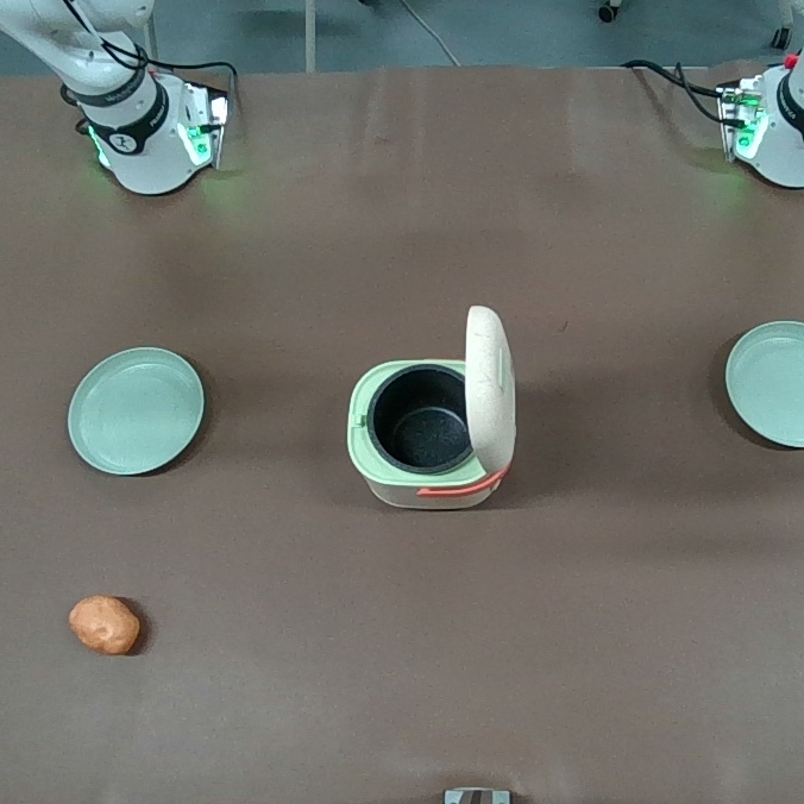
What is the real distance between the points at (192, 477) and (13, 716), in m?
0.374
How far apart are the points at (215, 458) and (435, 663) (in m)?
0.430
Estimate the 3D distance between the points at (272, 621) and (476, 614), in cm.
27.2
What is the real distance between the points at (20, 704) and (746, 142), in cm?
134.5
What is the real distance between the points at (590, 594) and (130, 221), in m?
0.933
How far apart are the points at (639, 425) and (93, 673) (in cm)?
81.6
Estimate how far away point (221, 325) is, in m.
1.207
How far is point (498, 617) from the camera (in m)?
1.044
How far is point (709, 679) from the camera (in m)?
1.005
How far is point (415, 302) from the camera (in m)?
1.212
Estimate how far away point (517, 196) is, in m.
1.269
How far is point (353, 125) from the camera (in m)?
1.336
